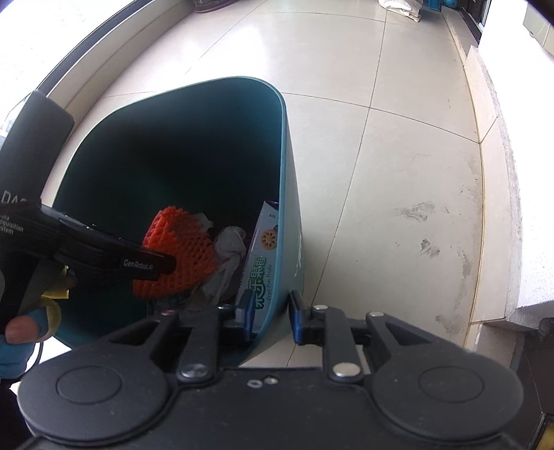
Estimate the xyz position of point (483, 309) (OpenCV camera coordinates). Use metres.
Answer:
(0.317, 0.106, 0.296)

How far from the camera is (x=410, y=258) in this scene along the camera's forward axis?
382mm

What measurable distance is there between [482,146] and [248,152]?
1.670ft

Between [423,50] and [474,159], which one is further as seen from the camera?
[423,50]

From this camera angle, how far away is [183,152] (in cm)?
25.4

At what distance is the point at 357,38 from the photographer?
1.971ft

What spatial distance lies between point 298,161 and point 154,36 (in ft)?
3.817

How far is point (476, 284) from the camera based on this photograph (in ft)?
1.124

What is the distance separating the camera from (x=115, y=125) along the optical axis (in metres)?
0.203

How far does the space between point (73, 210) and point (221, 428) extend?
272mm

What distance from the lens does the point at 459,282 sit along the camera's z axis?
351mm

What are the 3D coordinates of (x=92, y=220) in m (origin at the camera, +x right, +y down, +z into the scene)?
(-0.208, -0.023, 0.235)

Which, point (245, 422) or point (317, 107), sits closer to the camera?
point (245, 422)

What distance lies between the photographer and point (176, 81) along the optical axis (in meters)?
0.678

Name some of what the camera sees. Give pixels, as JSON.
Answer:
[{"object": "net", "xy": [177, 249]}, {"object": "bin", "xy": [291, 194]}, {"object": "window sill", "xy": [87, 80]}]

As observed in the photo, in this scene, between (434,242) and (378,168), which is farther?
(378,168)

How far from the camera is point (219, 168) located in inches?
10.80

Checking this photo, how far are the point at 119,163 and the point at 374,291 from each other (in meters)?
0.390
